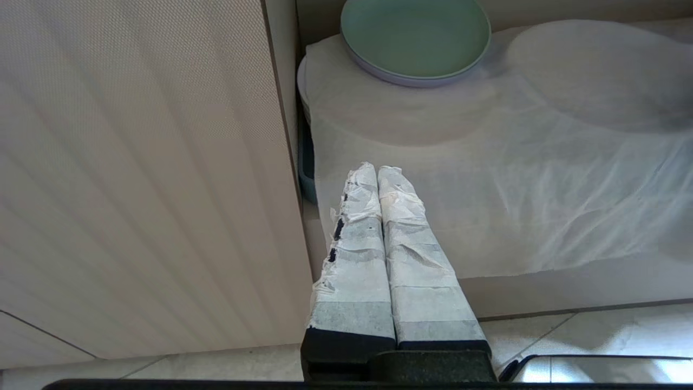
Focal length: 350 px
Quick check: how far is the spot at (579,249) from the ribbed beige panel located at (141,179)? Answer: 50.1 centimetres
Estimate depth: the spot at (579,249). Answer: 45.1 centimetres
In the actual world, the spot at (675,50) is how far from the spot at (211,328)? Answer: 77.0 centimetres
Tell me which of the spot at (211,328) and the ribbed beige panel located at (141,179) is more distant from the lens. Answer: the spot at (211,328)
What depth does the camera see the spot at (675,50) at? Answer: 46.8 centimetres
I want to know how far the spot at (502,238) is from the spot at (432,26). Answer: 30.5 centimetres
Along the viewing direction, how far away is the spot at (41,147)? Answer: 25.5 centimetres
